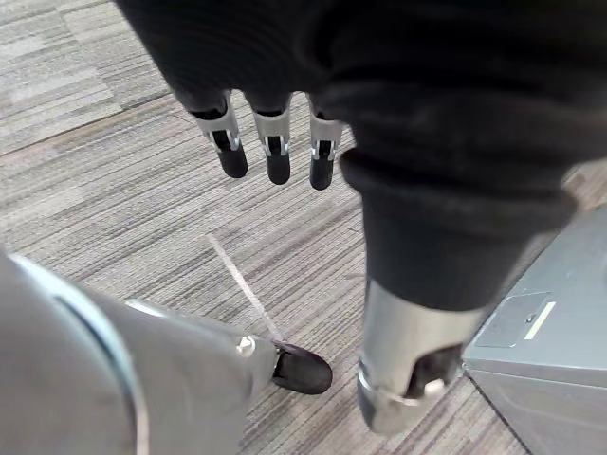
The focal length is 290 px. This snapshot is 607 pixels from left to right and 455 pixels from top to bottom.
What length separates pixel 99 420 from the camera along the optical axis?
0.365 feet

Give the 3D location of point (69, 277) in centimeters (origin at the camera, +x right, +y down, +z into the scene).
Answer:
(-39.6, 6.9, 47.2)

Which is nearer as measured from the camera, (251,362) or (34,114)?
(251,362)

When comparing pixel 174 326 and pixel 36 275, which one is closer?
pixel 36 275

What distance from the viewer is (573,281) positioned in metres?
0.516

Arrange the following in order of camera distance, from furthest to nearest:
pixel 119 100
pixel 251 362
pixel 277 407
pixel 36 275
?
pixel 119 100, pixel 277 407, pixel 251 362, pixel 36 275

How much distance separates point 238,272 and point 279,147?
1.343 ft

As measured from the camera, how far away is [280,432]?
1.569 feet

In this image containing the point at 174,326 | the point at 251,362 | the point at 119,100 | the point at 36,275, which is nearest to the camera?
the point at 36,275

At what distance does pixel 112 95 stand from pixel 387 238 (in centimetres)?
73.1

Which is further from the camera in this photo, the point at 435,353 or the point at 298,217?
the point at 298,217

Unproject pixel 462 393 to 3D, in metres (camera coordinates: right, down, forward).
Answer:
(0.297, 0.312, 0.564)

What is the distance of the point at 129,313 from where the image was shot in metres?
0.152

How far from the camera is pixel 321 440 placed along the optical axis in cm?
48.8

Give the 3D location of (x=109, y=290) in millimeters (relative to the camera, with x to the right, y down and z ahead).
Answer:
(-337, 93, 482)

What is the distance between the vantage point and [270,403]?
48.8 cm

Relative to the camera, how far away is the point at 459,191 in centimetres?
4.8

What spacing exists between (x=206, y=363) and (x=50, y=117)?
627mm

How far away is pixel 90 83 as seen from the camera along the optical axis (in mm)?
583

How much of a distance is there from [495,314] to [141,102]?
2.801 feet

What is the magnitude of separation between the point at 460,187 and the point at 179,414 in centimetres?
18.8

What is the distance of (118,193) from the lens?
0.533m

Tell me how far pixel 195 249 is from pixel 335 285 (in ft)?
0.911
